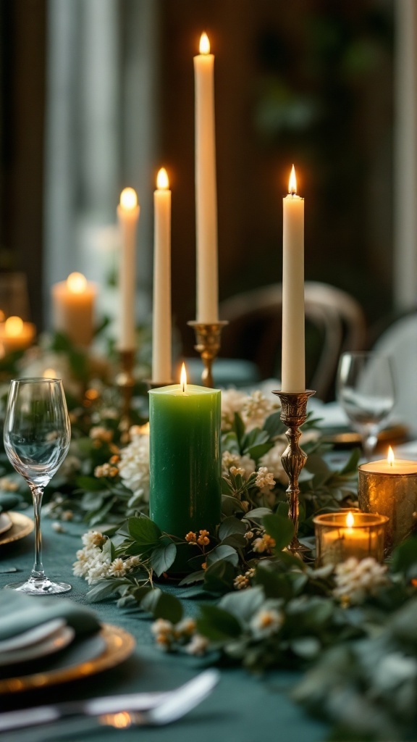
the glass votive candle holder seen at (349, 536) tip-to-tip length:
6 cm
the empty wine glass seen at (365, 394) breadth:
7 cm
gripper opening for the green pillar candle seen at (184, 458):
7 cm
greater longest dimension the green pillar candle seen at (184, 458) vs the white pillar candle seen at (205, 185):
the white pillar candle
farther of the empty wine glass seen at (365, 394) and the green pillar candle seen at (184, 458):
the empty wine glass
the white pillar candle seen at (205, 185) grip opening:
2 cm
